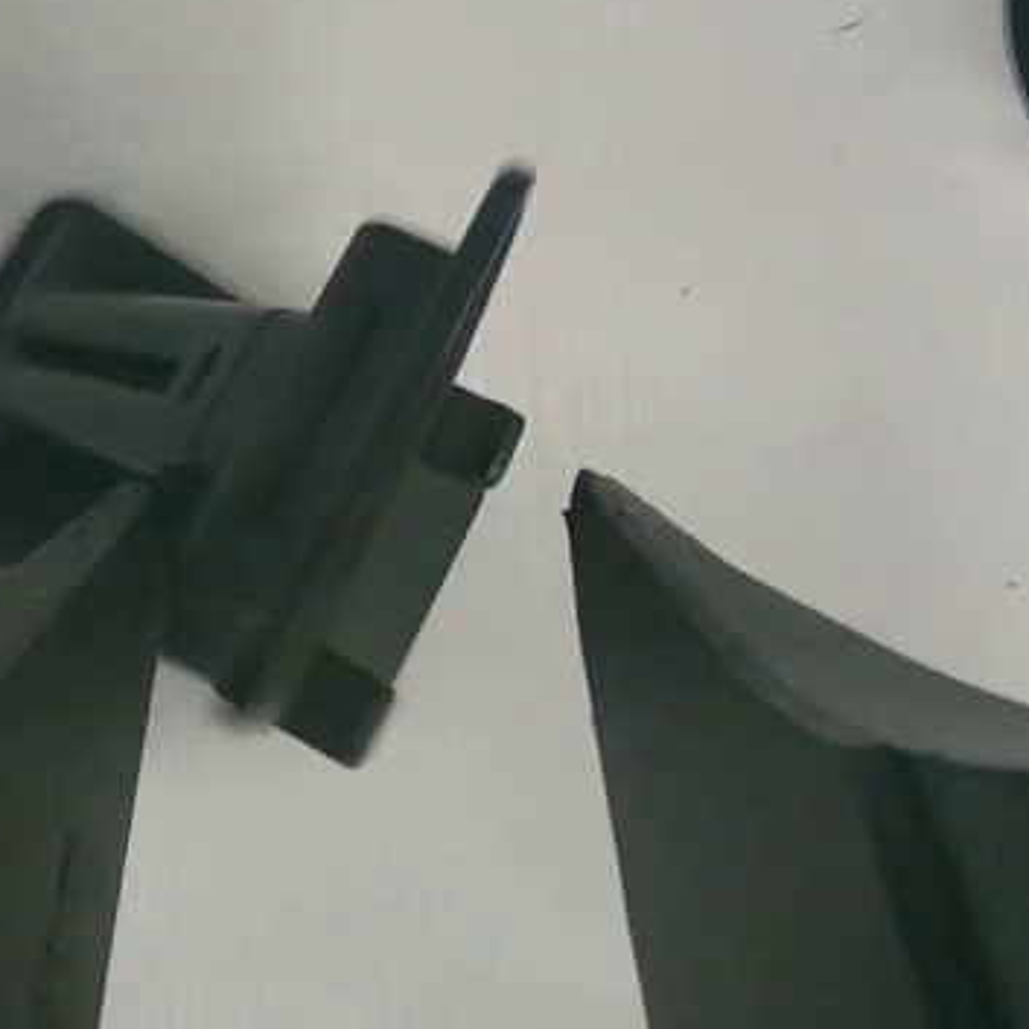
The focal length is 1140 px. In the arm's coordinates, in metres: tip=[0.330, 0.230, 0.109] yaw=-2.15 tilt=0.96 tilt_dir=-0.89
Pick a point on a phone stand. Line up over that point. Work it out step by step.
Phone stand: pixel (287, 441)
Spot straight below the gripper: (366, 502)
Error right in the picture ≈ -0.012 m
Error up in the picture ≈ 0.009 m
Picture right, in the arm's axes = (cos(yaw), sin(yaw)) = (cos(-2.15), sin(-2.15)) = (-0.547, -0.837)
Picture up, in the arm's axes = (-sin(yaw), cos(yaw)) = (0.837, -0.547)
Move = error right × picture right + error up × picture up = -0.012 × (-0.547, -0.837) + 0.009 × (0.837, -0.547) = (0.014, 0.005) m
Goal = tip + move = (0.330, 0.230) + (0.014, 0.005) = (0.344, 0.235) m
Length of the move = √(0.014² + 0.005²) = 0.015 m
Lined up to begin with (within 0.02 m)? 0.015 < 0.02, so yes
